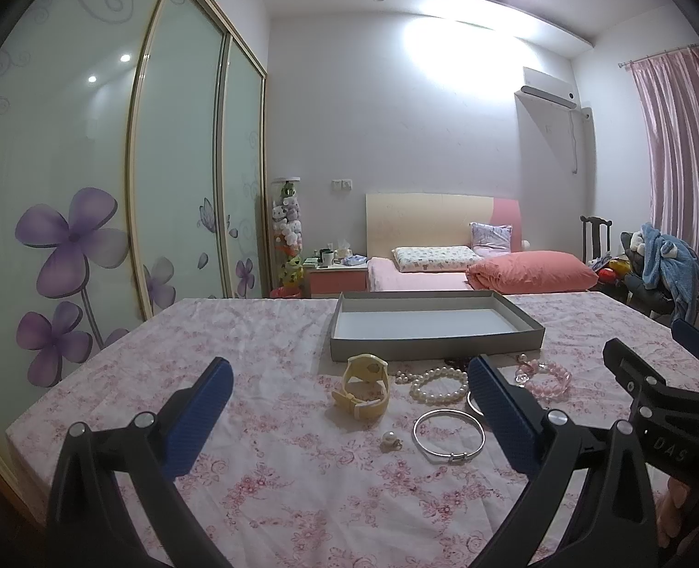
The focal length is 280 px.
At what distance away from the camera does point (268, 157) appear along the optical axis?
7.483 ft

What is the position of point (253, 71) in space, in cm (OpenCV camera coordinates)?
(-81.1, -177.1, 176.8)

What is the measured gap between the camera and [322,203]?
2.39 m

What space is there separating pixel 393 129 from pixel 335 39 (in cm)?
114.4

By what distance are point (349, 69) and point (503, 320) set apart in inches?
102.12

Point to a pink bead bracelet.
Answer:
(549, 379)

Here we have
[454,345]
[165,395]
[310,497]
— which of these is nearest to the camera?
[310,497]

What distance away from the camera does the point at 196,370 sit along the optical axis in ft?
1.13

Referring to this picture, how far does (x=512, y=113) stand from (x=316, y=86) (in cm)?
193.5

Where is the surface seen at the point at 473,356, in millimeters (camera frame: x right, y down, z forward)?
(177, 104, 369)

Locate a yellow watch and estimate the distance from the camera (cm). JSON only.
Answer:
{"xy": [363, 386], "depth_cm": 32.3}

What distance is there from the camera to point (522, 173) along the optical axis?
2247 mm

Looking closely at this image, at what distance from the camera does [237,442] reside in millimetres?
226

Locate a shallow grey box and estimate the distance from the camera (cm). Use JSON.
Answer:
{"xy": [438, 346], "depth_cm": 36.5}

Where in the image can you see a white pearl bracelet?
(438, 385)

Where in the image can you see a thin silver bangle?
(449, 435)

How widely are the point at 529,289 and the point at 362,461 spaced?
135.5 centimetres

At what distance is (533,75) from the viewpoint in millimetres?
1815

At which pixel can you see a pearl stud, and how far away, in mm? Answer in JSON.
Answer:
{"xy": [391, 440], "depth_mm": 229}

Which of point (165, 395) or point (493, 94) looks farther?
point (493, 94)

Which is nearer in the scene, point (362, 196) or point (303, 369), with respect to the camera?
point (303, 369)

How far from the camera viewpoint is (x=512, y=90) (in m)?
2.02

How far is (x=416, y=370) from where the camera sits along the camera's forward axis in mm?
353
